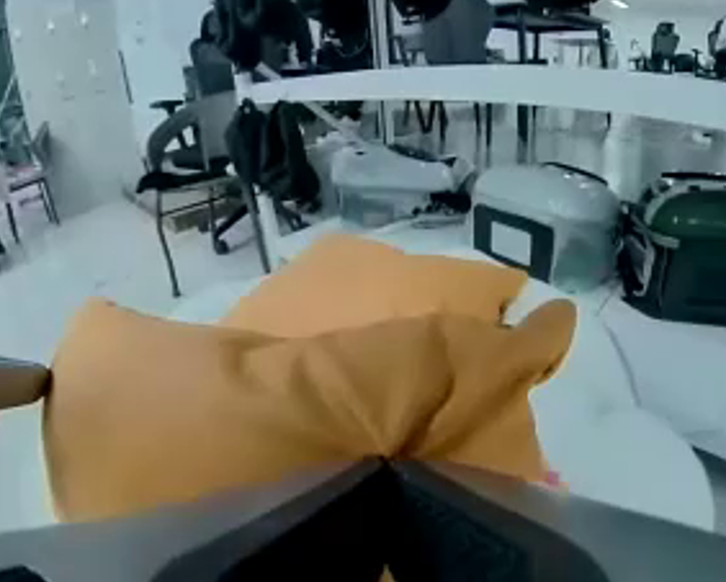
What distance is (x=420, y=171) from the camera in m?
1.173

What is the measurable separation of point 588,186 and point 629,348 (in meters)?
0.356

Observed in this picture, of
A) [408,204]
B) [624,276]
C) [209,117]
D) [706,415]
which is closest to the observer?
[706,415]

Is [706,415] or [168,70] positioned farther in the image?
[168,70]

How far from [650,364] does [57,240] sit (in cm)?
302.2

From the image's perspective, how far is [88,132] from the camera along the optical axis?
8.887 ft

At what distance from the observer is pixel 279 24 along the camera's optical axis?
28.32 inches

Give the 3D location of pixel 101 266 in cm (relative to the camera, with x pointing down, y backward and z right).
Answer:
(-10.6, -171.7, -127.6)

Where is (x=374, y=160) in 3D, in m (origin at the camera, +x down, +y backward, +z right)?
(-0.400, -1.149, 0.032)

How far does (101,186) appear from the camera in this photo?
2889 millimetres

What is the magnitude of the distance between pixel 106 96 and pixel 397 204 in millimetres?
3077

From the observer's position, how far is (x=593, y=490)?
25.0 centimetres

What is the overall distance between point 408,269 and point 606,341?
0.270 metres

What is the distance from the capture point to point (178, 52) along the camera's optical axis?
3.077 m

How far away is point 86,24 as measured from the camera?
8.001 ft

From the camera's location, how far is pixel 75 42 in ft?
7.966

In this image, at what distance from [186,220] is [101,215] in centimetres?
116.6

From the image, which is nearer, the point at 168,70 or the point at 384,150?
the point at 384,150

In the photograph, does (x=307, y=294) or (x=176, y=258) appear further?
(x=176, y=258)

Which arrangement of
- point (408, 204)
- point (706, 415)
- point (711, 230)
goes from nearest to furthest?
point (706, 415)
point (711, 230)
point (408, 204)

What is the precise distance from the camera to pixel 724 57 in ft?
8.777

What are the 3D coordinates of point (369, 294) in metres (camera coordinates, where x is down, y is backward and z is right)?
(0.005, -0.497, 0.008)

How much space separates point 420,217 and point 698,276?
0.773m
